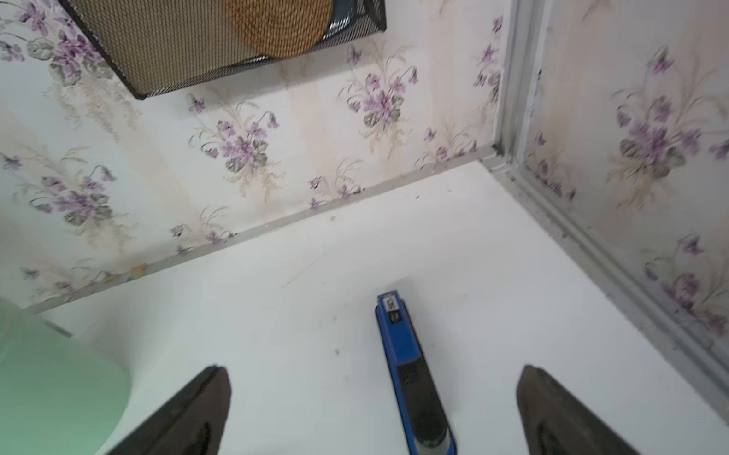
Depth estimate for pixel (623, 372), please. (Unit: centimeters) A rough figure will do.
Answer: 29 cm
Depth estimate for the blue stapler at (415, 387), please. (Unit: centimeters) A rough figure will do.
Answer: 27 cm
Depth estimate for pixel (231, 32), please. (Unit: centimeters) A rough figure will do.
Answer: 29 cm
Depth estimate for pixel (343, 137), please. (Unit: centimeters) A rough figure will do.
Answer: 49 cm
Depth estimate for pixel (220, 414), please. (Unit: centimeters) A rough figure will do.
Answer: 10 cm
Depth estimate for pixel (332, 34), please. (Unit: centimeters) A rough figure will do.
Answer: 31 cm
